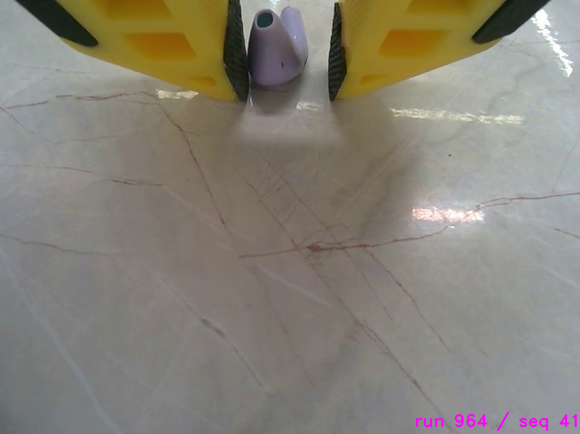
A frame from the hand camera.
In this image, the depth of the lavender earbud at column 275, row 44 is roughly 3.3 in.
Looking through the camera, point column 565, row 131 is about 3.4 in away.
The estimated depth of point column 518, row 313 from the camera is 2.5 in.
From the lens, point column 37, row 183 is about 2.9 in away.
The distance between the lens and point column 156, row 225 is 2.8 in.
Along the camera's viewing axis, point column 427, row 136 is 3.3 in out.
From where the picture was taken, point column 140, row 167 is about 3.0 in away.
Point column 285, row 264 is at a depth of 2.6 in.
